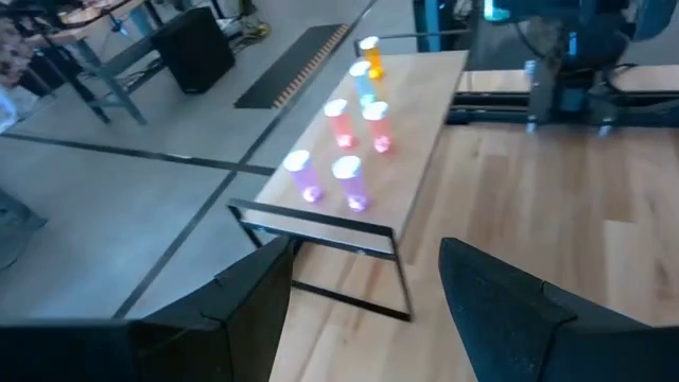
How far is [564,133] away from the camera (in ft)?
1.901

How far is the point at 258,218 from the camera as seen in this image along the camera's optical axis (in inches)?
16.30

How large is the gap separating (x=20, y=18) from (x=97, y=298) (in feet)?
10.278

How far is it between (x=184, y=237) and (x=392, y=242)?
191.2 centimetres

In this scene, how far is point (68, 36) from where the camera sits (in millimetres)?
2782

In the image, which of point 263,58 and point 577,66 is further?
point 263,58

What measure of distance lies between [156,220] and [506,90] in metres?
2.122

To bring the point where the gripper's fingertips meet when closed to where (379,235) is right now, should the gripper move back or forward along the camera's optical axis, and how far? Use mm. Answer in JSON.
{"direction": "forward", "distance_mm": 236}

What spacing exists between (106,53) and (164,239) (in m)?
2.347

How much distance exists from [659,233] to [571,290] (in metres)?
0.139

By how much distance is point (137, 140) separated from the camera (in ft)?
9.860

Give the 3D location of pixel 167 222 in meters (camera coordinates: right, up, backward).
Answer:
(-1.074, -0.174, -2.105)

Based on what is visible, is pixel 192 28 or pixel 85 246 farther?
pixel 192 28

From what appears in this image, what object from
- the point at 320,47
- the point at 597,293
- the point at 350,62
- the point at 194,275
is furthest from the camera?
the point at 320,47

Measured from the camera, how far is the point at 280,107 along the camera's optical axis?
9.028 ft

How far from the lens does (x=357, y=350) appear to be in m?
0.422

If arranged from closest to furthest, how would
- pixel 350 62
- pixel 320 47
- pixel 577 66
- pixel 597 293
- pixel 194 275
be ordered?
pixel 597 293
pixel 577 66
pixel 194 275
pixel 350 62
pixel 320 47

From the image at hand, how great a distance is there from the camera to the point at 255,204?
0.403m

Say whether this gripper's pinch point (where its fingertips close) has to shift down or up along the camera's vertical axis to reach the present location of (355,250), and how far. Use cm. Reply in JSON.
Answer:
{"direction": "down", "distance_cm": 4.0}

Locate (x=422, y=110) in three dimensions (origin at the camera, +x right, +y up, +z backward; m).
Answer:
(0.112, 0.115, -0.476)

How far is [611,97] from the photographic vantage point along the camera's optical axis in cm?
55.0

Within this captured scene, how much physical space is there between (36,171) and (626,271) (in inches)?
162.54

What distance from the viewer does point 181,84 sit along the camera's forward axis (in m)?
3.412

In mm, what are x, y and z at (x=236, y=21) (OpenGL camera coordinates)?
(-1343, 2188, -4341)

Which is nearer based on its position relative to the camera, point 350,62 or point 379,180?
point 379,180

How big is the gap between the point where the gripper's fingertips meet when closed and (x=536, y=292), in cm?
5.0

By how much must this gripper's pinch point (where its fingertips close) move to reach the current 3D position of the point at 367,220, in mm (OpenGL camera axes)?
(17, -9, -255)
